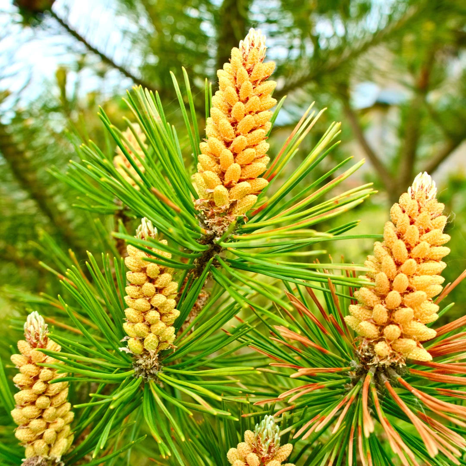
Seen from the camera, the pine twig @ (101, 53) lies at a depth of 23.1 inches.
